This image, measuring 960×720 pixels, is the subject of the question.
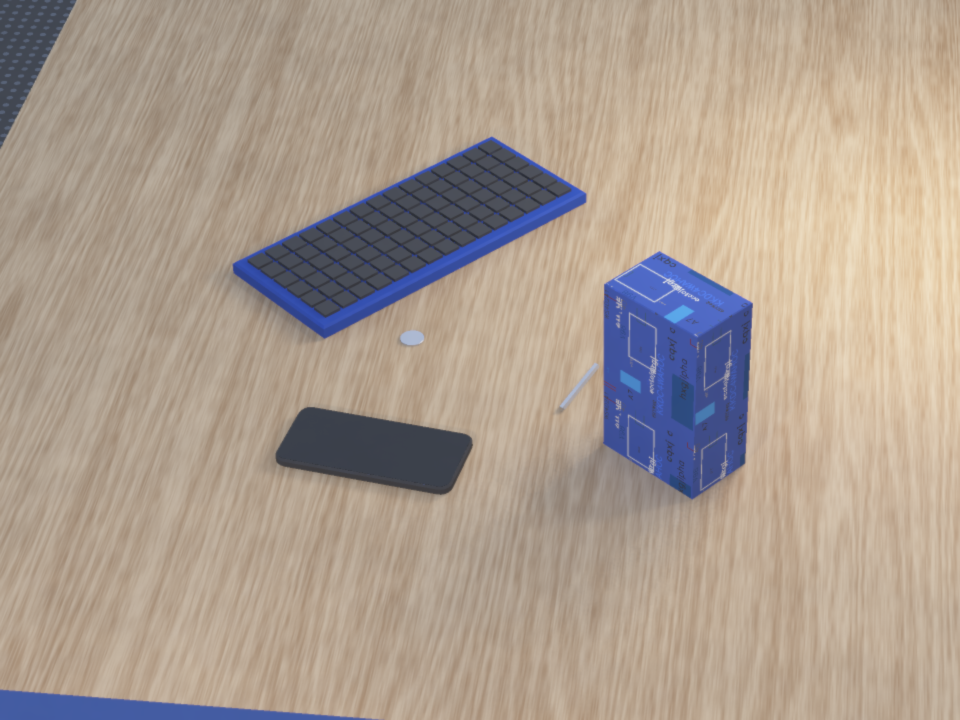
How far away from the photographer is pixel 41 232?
2.298 metres

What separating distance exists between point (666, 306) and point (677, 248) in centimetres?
34.2

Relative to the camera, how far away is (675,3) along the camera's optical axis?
2593 millimetres

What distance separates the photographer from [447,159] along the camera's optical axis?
234.9cm

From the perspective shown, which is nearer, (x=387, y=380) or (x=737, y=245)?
(x=387, y=380)

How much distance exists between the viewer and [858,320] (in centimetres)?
216.1

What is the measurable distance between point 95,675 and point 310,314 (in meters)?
0.437

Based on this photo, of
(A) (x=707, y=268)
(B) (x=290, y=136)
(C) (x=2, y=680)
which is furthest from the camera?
(B) (x=290, y=136)

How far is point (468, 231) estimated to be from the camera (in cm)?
225.4

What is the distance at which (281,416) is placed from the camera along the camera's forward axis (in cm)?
207.9

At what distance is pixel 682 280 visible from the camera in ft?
6.373

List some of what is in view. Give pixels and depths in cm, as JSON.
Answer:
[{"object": "keyboard", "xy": [407, 236], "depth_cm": 224.8}, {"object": "phone", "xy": [375, 450], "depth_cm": 202.8}]

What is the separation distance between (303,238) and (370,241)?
60mm

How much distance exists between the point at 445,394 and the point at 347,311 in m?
0.130

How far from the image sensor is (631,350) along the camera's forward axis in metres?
1.954

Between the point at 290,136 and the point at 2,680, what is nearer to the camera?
the point at 2,680

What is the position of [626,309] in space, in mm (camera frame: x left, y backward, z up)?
(-111, -1935, 38)

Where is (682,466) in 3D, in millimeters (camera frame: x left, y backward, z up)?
(-157, -1972, -82)
